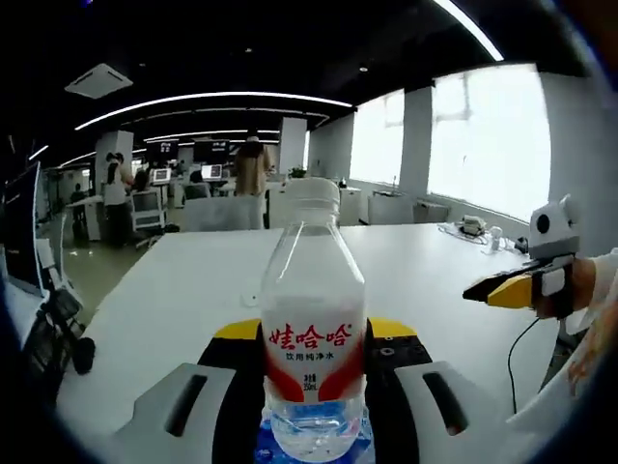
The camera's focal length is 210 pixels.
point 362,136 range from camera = 4.06 metres
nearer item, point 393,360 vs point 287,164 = point 393,360
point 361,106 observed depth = 3.98 metres
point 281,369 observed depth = 0.08 metres
